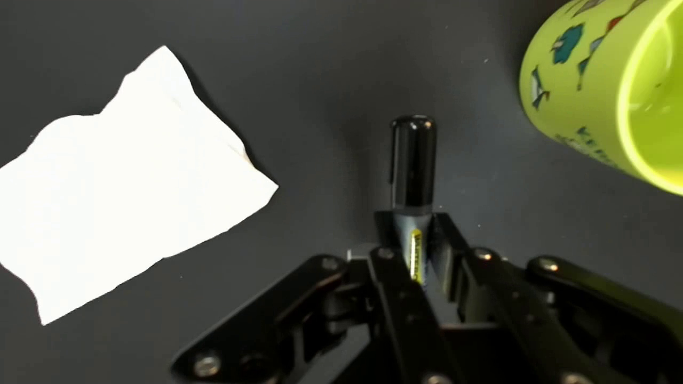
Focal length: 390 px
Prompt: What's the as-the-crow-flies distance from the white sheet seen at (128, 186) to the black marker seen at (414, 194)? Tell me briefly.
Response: About 189 millimeters, straight-line.

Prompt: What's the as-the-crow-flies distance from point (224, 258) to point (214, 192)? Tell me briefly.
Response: About 50 millimeters, straight-line.

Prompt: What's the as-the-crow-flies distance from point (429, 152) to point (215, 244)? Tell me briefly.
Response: About 171 millimeters, straight-line.

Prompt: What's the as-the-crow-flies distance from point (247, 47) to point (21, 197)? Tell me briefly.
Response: About 179 millimeters, straight-line.

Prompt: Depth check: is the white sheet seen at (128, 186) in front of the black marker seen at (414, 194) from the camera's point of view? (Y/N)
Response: N

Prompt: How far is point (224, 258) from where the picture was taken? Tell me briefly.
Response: Estimated at 271 millimeters.

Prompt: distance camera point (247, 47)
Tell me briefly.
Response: Point (247, 47) sits about 222 millimeters away.

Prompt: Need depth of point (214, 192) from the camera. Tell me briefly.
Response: I'd estimate 252 millimeters.

